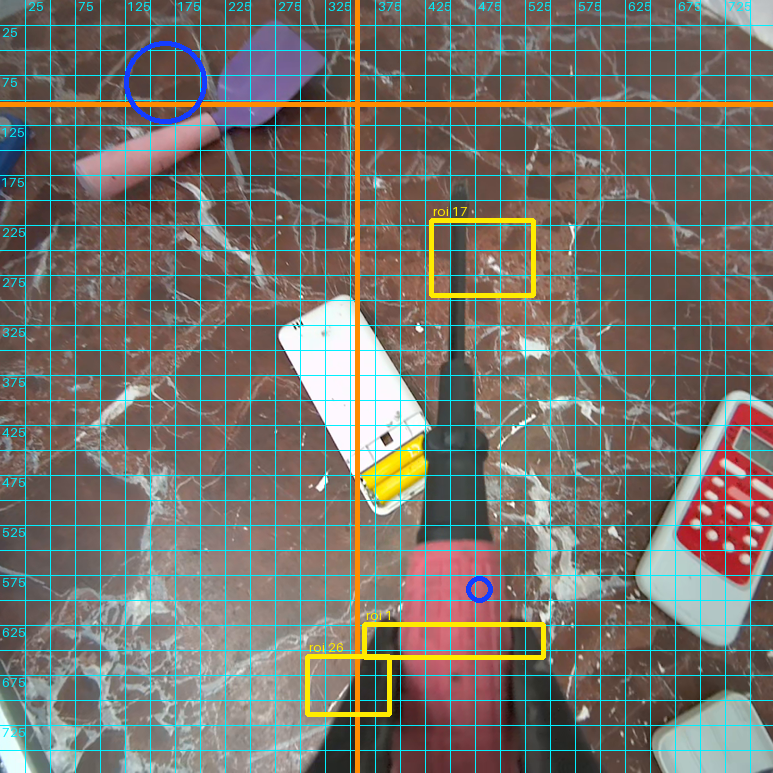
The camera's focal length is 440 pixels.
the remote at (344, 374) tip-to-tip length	12.8 cm.
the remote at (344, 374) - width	5.4 cm.
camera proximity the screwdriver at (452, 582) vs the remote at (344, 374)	The screwdriver.
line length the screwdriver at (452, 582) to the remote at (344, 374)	20.0 cm.
